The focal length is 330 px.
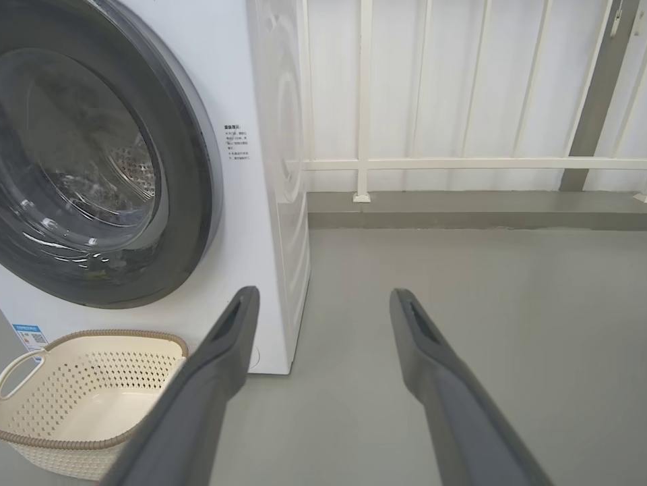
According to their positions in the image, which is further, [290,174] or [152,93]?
[290,174]

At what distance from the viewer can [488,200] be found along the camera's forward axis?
1.291 meters

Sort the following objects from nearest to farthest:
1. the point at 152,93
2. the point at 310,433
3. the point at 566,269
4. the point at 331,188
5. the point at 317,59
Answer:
the point at 152,93
the point at 310,433
the point at 566,269
the point at 317,59
the point at 331,188

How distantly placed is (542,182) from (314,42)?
1021mm

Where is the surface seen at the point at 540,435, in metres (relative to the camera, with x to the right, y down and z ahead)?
(0.348, 0.308, 0.523)

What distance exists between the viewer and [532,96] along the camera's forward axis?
1130mm

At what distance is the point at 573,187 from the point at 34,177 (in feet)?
5.458

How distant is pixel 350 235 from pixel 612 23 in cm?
107.1

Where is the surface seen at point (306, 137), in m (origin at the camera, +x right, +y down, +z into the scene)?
(-0.061, -0.392, 1.226)

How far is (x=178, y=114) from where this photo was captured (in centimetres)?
37.8

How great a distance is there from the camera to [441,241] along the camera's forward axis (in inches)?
45.30

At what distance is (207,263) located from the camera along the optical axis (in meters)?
0.529

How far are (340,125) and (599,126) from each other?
900mm

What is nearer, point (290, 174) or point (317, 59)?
point (290, 174)

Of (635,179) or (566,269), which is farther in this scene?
(635,179)

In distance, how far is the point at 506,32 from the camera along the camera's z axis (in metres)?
1.055

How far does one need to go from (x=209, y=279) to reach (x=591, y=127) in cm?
134.9

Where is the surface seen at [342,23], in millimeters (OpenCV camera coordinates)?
(61, -719, 1068)

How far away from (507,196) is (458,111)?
400mm

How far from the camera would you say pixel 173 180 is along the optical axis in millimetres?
429

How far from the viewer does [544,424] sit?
539 millimetres

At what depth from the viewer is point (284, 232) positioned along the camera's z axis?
0.585m

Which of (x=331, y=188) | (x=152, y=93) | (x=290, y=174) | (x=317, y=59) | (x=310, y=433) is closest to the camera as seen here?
(x=152, y=93)
